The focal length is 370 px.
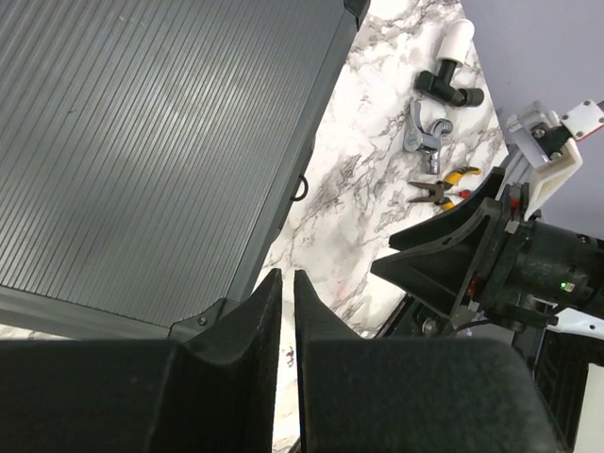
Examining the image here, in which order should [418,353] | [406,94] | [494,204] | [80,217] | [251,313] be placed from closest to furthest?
[418,353] < [251,313] < [80,217] < [494,204] < [406,94]

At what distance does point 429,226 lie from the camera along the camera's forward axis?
1.139ft

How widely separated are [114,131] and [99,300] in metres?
0.098

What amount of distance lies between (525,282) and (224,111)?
25.2cm

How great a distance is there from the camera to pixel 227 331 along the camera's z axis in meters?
0.085

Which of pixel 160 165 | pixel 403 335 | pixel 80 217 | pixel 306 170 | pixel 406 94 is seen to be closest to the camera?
pixel 80 217

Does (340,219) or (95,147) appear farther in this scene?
(340,219)

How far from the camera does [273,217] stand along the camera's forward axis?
267 mm

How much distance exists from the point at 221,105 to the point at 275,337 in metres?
0.168

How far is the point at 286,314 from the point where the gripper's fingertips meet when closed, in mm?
273

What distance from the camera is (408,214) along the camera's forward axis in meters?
0.515

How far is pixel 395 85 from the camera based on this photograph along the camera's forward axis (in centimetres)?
47.5

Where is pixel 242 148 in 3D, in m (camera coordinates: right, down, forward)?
(-0.043, -0.056, 0.252)

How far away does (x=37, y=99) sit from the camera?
0.188m

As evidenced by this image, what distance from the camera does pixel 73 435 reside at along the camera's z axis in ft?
0.094

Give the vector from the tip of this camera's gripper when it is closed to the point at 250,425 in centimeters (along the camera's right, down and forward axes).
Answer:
(-0.5, 2.3, -6.9)

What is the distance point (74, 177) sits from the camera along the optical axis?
0.201 m

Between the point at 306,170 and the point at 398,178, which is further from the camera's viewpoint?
the point at 398,178

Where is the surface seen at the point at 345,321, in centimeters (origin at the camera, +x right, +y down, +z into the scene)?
(5.1, 11.4, 46.6)

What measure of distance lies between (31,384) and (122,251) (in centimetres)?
20.5

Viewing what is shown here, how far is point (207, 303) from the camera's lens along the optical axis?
0.815 ft

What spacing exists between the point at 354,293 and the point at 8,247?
1.188ft

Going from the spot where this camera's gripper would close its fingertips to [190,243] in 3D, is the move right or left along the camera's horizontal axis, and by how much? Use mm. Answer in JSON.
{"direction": "left", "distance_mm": 68}

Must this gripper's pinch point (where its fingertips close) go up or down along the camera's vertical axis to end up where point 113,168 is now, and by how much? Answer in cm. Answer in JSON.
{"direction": "up", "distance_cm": 5.5}

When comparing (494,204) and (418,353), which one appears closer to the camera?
(418,353)

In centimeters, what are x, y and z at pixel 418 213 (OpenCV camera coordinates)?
(16.1, -2.5, 52.7)

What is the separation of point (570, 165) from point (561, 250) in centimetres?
6.3
